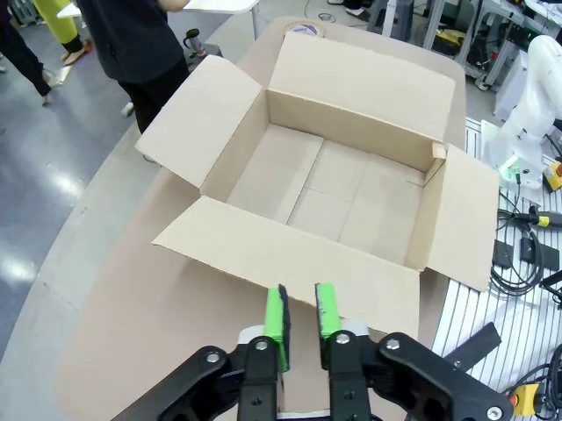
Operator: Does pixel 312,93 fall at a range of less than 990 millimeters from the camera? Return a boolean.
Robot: true
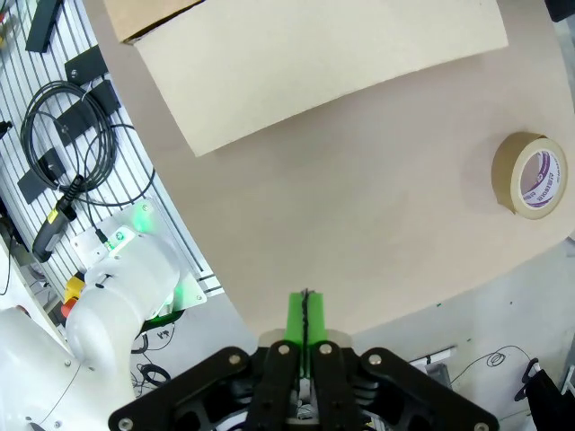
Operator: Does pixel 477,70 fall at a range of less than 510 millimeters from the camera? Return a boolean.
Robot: true
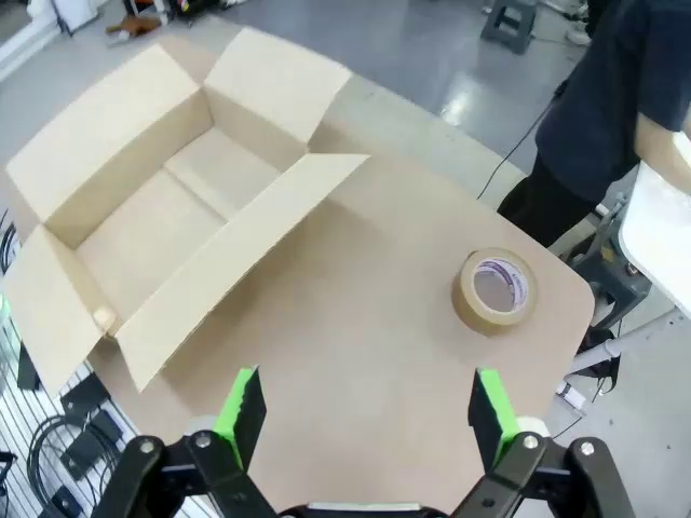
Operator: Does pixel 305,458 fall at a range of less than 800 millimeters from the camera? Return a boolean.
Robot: true
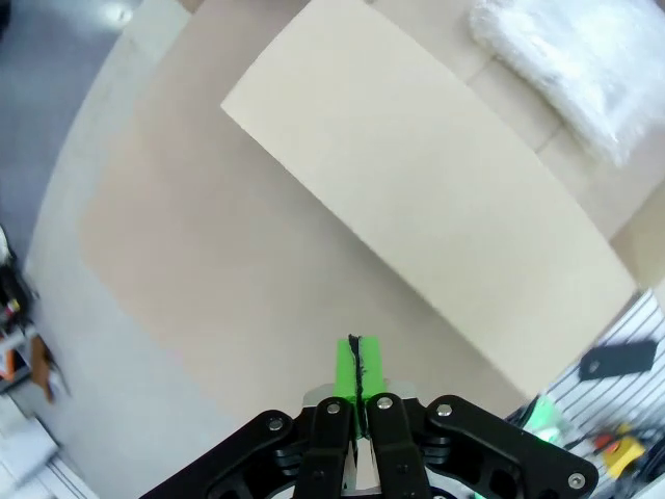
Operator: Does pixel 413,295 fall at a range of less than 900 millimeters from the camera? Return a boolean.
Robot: true
